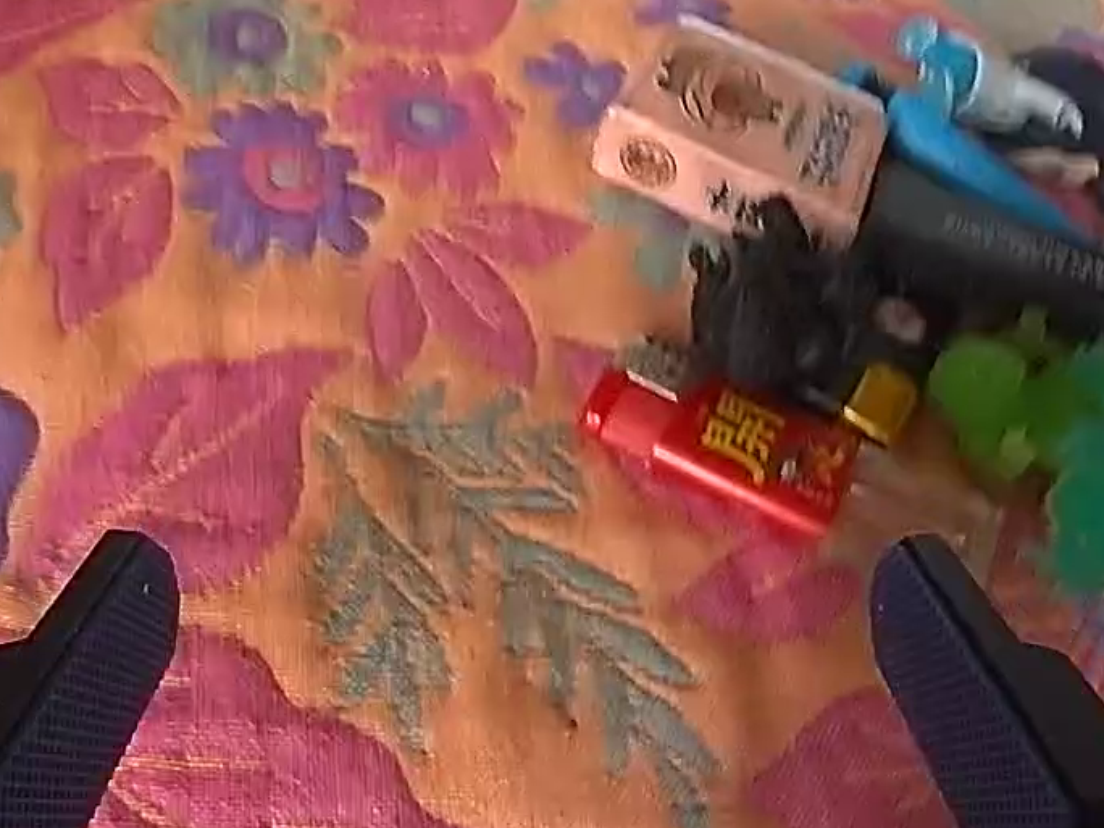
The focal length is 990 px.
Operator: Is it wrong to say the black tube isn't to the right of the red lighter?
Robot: Yes
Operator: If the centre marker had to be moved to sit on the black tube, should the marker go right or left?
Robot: Right
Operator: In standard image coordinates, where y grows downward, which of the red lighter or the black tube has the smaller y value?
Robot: The black tube
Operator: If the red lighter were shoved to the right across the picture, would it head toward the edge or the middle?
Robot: The edge
